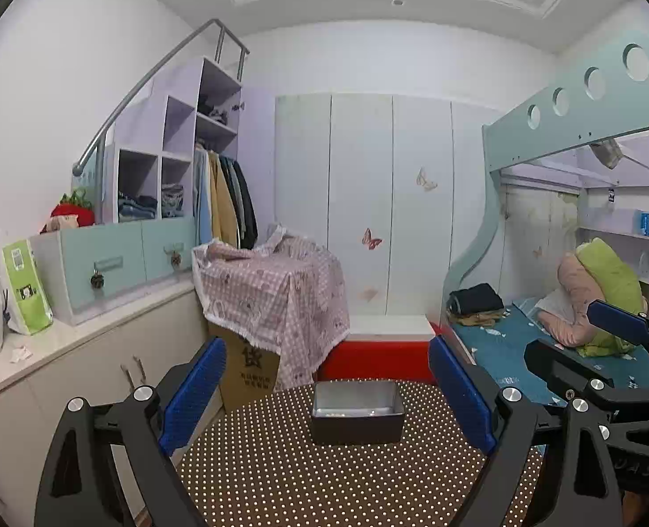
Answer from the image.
Say which is nearer to the lens: the cardboard box @ (248,365) or the round table @ (329,489).
the round table
What's the camera depth reading for the teal-sheeted bunk bed @ (506,348)?
112.0 cm
Looking at this photo, what's the depth of the point at (308,404)?
48.8 cm
Let me check the distance from the teal-sheeted bunk bed @ (506,348) to the cardboard box @ (248,365).
127.6 cm
From this vantage point, how far off is the point at (354,336)?
153.6 cm
What is the depth value of the point at (193,81)?
112.5 cm
Would you say the point at (238,210) or the point at (526,369) is farther from the camera?
the point at (238,210)
Find the depth of the point at (342,376).
153.7 cm
